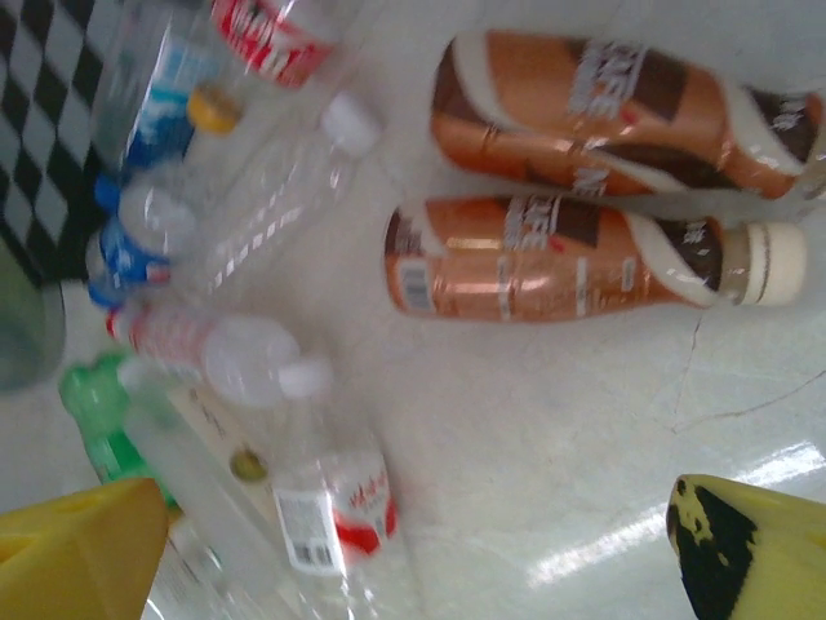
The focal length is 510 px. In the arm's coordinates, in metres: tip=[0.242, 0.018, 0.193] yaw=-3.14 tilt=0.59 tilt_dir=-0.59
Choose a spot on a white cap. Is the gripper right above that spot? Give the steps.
White cap: at (776, 244)
Where the gripper would land: (594, 334)
Offset right in the picture: about 0.067 m
Offset up in the picture: about 0.044 m
Picture right, in the arm's axes = (cos(yaw), sin(yaw)) = (cos(-3.14), sin(-3.14)) = (-1.000, -0.002)
Picture up, in the arm's axes = (-sin(yaw), cos(yaw)) = (0.002, -1.000)
Move = offset right * picture right + offset up * picture up = 0.067 * (-1.000, -0.002) + 0.044 * (0.002, -1.000) = (-0.067, -0.044) m
New position = tip + move = (0.242, 0.018) + (-0.067, -0.044) = (0.175, -0.026) m
Distance to move = sqrt((-0.067)^2 + (-0.044)^2) = 0.080 m
Lined up (within 0.02 m)? 0.080 >= 0.02, so no
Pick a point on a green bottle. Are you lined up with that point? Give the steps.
Green bottle: at (93, 394)
Where the gripper would land: (594, 334)
Offset right in the picture: about -0.375 m
Offset up in the picture: about -0.072 m
Picture right, in the arm's axes = (cos(yaw), sin(yaw)) = (cos(-3.14), sin(-3.14)) = (-1.000, -0.002)
Picture up, in the arm's axes = (-sin(yaw), cos(yaw)) = (0.002, -1.000)
Move = offset right * picture right + offset up * picture up = -0.375 * (-1.000, -0.002) + (-0.072) * (0.002, -1.000) = (0.375, 0.073) m
New position = tip + move = (0.242, 0.018) + (0.375, 0.073) = (0.617, 0.091) m
Distance to move = sqrt(0.375^2 + 0.073^2) = 0.382 m
Lined up (within 0.02 m)? 0.382 >= 0.02, so no
